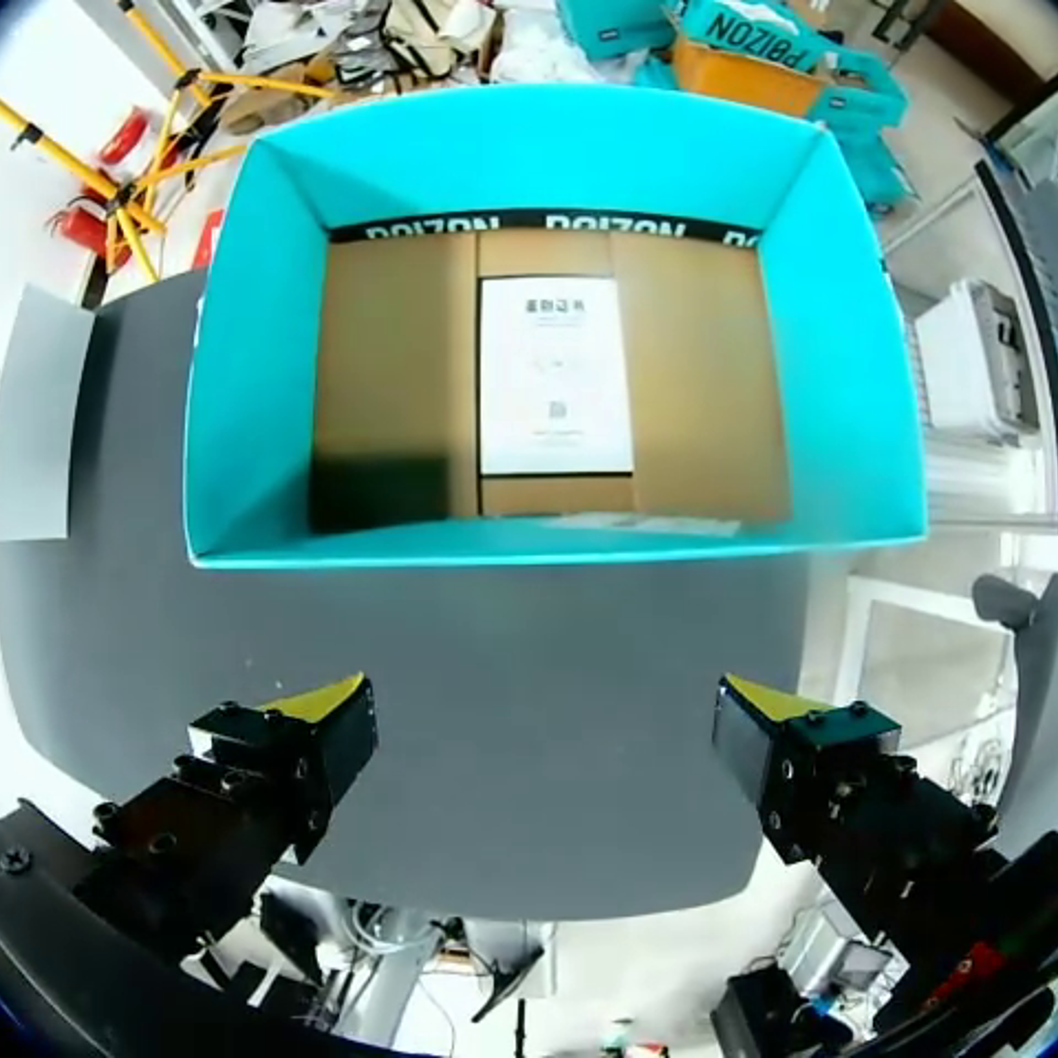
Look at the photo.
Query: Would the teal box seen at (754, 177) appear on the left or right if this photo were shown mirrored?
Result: left
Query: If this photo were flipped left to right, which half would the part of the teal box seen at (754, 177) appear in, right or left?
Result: left
